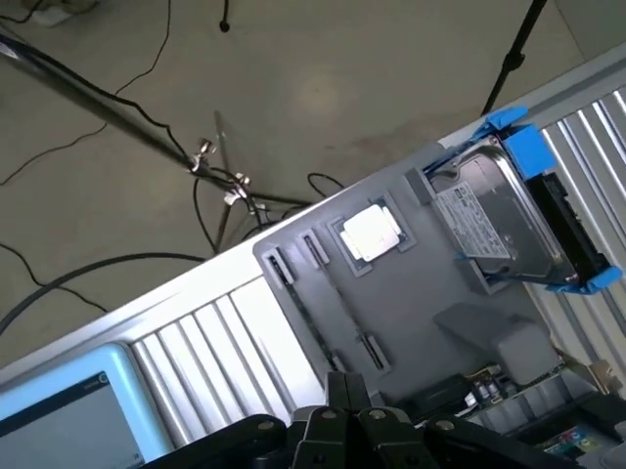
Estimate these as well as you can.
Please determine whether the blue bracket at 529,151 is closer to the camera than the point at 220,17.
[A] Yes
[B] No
A
